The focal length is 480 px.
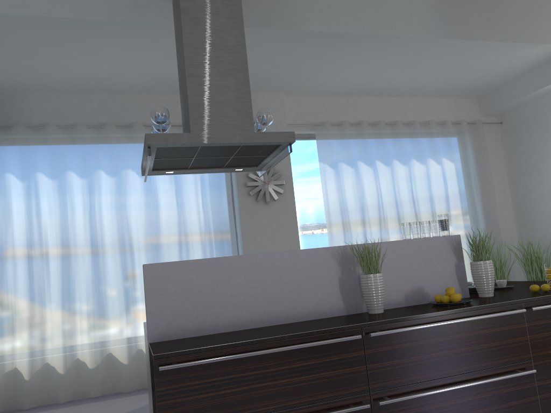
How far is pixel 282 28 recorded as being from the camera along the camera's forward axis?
4.05 metres

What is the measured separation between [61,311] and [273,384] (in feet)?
12.0

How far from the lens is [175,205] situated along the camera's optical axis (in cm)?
575

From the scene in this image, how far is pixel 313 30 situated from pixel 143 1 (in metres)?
1.46

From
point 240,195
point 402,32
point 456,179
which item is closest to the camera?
point 402,32

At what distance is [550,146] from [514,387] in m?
4.94

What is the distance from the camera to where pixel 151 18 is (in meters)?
3.68

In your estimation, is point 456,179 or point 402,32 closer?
point 402,32

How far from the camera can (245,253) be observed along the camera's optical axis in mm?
5878

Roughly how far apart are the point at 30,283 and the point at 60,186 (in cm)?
111

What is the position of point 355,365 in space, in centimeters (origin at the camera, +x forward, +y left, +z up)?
(254, -43, -85)

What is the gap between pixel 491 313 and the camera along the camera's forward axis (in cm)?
284

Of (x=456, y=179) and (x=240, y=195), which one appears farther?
(x=456, y=179)

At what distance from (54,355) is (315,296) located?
3562 millimetres

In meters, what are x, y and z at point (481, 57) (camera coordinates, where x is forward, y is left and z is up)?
(5.88, -2.54, 1.84)

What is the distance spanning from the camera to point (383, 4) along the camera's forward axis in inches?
151

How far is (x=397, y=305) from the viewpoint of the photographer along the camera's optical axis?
319cm

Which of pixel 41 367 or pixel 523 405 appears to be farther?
pixel 41 367

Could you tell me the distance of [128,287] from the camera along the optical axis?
5.50 m

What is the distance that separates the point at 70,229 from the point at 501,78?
19.8 ft

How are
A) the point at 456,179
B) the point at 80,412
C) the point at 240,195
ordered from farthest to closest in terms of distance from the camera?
1. the point at 456,179
2. the point at 240,195
3. the point at 80,412

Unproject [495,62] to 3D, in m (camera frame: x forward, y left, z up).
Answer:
(6.10, -2.81, 1.84)

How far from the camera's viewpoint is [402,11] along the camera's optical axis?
13.0 feet
